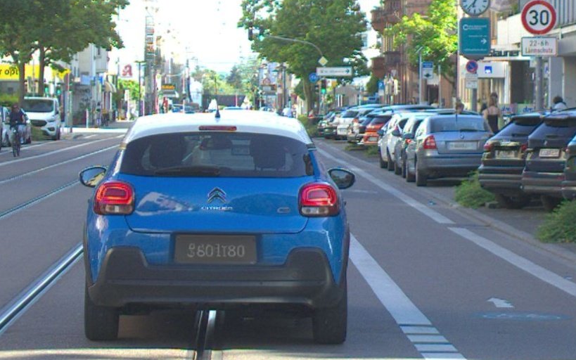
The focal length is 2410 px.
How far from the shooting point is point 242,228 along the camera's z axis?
1469 centimetres

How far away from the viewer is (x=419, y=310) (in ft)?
61.3

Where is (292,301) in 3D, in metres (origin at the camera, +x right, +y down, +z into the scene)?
(0.03, 0.73, 14.63)

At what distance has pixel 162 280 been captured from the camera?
48.0 feet

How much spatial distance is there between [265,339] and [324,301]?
135 cm

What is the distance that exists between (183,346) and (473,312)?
394 centimetres

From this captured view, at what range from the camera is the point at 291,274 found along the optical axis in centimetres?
1466

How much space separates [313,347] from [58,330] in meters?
1.99

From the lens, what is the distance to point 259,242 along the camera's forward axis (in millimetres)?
14669

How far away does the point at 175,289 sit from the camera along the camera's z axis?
47.9 feet

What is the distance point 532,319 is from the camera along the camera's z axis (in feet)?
59.4

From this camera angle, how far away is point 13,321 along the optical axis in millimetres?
17063

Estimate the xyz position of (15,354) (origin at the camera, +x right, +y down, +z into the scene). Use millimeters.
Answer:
(-1705, 1082, 15105)

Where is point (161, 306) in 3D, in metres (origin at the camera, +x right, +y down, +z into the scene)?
(-0.77, 0.77, 14.76)

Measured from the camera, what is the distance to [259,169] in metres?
14.8
